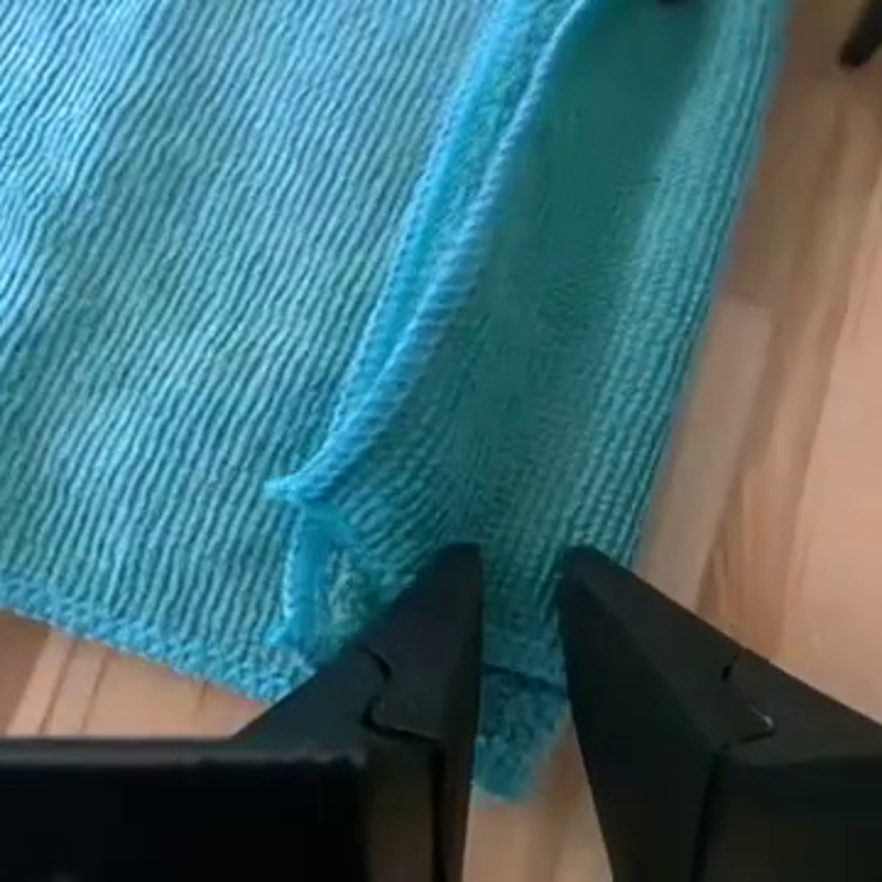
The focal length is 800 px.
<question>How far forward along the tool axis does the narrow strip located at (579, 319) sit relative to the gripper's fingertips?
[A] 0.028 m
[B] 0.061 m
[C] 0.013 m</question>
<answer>C</answer>
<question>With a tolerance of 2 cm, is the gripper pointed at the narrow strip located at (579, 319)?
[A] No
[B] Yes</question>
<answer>A</answer>
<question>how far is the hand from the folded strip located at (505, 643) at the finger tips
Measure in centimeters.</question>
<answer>1.1 cm</answer>
